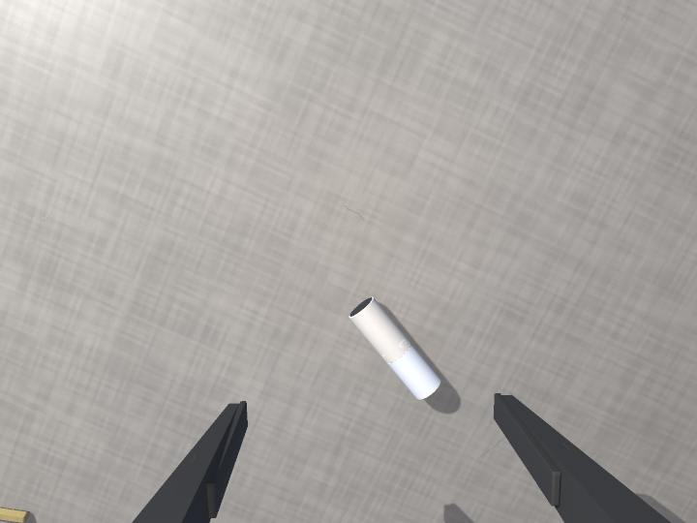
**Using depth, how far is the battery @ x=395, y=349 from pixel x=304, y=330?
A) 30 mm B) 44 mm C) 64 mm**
B) 44 mm

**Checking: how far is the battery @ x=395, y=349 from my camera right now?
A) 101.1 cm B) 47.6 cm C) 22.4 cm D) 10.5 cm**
C) 22.4 cm

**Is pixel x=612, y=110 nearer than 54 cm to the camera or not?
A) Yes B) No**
A) Yes

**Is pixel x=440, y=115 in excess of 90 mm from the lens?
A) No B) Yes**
B) Yes

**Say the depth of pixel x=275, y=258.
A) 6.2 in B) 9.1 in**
B) 9.1 in

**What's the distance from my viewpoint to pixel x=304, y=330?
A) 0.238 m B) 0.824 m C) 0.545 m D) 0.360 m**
A) 0.238 m

